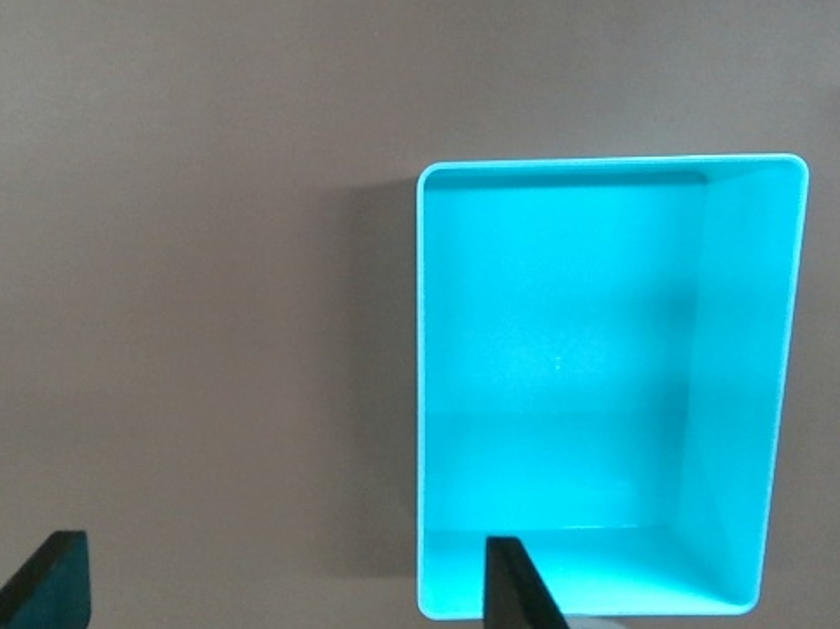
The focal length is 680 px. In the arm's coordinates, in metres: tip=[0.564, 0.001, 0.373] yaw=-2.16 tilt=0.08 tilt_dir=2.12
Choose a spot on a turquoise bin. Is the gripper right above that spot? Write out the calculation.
Turquoise bin: at (605, 300)
Spot straight below the gripper: (333, 291)
Offset right in the picture ≈ 0.214 m
Offset up in the picture ≈ -0.010 m
Picture right, in the arm's axes = (cos(yaw), sin(yaw)) = (cos(-2.16), sin(-2.16)) = (-0.556, -0.831)
Picture up, in the arm's axes = (-sin(yaw), cos(yaw)) = (0.831, -0.556)
Move = offset right * picture right + offset up * picture up = 0.214 * (-0.556, -0.831) + (-0.010) * (0.831, -0.556) = (-0.127, -0.172) m
New position = tip + move = (0.564, 0.001) + (-0.127, -0.172) = (0.437, -0.171) m
Distance to move = sqrt((-0.127)^2 + (-0.172)^2) = 0.214 m
Lined up (within 0.02 m)? 0.214 >= 0.02, so no
